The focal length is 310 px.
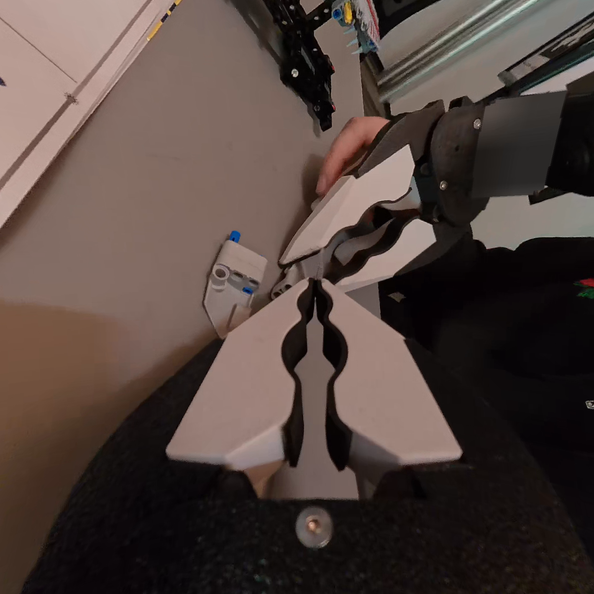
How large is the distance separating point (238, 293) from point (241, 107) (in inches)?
4.83

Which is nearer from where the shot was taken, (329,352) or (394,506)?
(394,506)

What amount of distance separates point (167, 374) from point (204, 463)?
0.067m

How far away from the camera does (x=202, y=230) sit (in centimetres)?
15.4

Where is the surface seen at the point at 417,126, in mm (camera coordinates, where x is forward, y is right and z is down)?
(184, 72, -100)

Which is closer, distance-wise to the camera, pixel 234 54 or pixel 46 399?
pixel 46 399

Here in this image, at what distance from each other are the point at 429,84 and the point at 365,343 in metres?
4.147

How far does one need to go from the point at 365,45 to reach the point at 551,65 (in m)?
0.616

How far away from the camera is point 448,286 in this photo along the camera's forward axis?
0.371 m

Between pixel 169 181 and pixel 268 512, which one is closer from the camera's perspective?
pixel 268 512

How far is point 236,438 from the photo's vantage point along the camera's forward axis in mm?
67

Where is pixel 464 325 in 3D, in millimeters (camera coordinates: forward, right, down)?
(321, 182, 31)

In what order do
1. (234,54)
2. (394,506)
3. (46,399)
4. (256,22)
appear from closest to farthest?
(394,506) < (46,399) < (234,54) < (256,22)

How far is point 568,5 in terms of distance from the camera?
263.1 centimetres

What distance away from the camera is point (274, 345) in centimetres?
9.4

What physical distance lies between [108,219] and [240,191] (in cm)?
7.8

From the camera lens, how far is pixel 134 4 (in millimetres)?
155

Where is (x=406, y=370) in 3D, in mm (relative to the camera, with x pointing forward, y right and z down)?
(83, 31, 21)

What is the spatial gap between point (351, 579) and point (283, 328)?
68 mm

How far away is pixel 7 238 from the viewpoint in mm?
97

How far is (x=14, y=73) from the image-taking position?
10.2 cm

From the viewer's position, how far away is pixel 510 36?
9.350ft

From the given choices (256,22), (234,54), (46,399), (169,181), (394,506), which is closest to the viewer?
(394,506)
